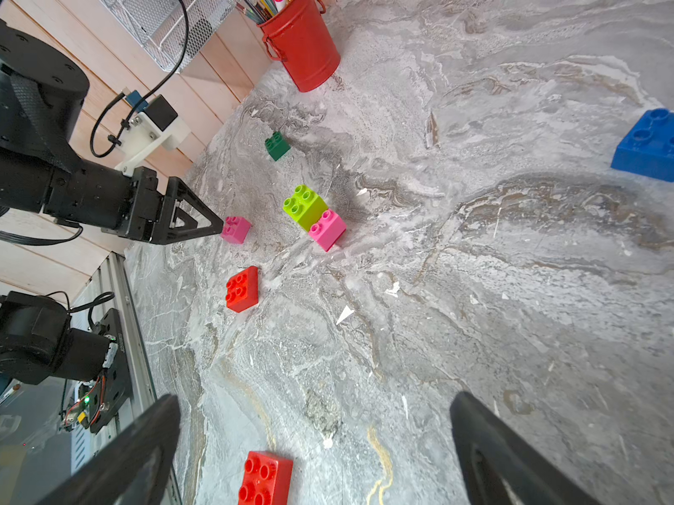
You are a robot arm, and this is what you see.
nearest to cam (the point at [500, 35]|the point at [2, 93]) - the point at [2, 93]
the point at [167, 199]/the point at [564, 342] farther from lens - the point at [167, 199]
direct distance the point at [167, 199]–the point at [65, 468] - 398 mm
